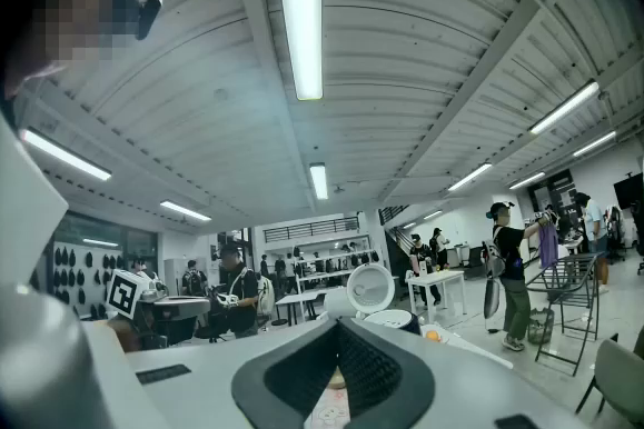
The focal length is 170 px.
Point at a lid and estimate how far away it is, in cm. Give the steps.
Position in the image: (370, 285)
Endpoints: (353, 305), (388, 271)
Size in the image = √((388 − 353)² + (305 − 271)²) = 49 px
True size ≈ 26.8 cm
Distance = focal length × true size / size in the image = 170 × 26.8 / 49 = 93.0 cm
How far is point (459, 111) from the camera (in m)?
1.46
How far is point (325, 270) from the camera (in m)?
3.94
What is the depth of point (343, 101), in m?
1.51
